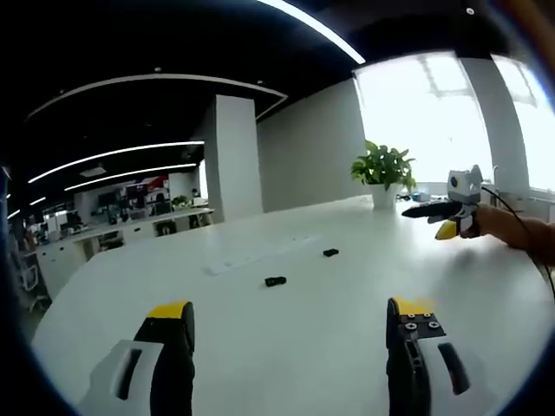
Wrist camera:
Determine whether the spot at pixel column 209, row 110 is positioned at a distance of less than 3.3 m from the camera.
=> yes
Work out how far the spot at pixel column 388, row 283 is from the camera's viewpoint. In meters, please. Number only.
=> 0.22
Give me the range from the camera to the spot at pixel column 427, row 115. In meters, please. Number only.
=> 1.48
